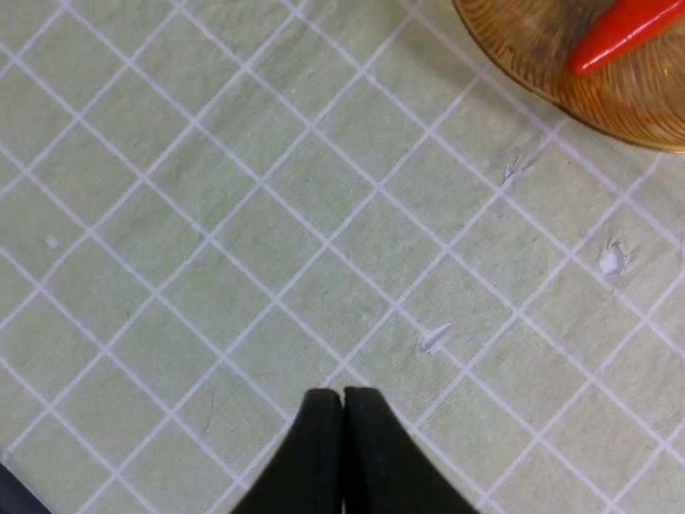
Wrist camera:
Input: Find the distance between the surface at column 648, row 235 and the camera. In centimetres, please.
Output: 33.8cm
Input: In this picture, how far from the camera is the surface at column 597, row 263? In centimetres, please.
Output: 33.7cm
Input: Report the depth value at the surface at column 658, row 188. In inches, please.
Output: 13.3in
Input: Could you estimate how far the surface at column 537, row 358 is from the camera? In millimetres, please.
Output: 332mm
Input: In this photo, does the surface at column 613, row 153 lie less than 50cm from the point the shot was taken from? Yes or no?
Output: yes
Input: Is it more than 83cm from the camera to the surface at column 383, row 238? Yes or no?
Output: no
